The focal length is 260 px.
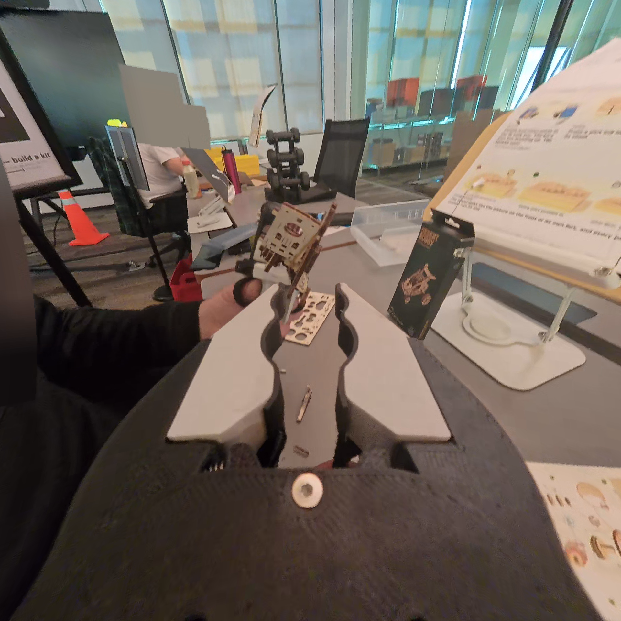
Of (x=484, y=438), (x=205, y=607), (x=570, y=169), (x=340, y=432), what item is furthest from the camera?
(x=570, y=169)

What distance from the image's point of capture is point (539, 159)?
0.371 m

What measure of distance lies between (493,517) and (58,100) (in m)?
3.987

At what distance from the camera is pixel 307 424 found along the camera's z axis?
1.130 feet

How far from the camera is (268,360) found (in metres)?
0.088

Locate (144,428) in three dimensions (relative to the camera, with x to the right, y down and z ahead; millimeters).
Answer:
(-41, 29, 64)

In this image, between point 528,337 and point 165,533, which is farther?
point 528,337

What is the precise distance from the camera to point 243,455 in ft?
0.190

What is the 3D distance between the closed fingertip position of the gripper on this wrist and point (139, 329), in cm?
33.5

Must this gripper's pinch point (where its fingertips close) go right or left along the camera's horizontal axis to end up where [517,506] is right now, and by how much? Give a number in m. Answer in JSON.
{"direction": "right", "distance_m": 0.040}

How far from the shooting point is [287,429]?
13.47 inches

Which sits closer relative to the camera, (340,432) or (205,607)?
(205,607)

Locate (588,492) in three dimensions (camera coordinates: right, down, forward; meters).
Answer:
(0.267, 0.175, 0.250)

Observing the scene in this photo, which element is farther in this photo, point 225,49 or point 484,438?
point 225,49

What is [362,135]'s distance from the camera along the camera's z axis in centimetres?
146.8

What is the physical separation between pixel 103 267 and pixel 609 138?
120.19 inches

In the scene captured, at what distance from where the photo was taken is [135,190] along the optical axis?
5.130 feet

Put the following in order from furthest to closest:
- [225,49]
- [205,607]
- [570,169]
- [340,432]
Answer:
[225,49] → [570,169] → [340,432] → [205,607]

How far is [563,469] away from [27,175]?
3.108 feet

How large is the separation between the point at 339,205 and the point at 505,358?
0.963 m

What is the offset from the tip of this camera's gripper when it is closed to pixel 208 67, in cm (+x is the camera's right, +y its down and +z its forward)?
(-150.8, -357.0, 368.5)

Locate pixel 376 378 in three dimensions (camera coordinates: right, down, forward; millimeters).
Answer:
(20, 20, 78)

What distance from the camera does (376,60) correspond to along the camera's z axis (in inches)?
167.69

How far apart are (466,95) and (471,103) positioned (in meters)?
0.157

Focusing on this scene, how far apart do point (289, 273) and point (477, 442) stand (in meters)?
0.190

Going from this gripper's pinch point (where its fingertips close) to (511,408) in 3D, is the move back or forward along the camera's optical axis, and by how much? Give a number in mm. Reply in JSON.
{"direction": "forward", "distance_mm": 195}

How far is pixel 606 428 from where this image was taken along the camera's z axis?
317 millimetres
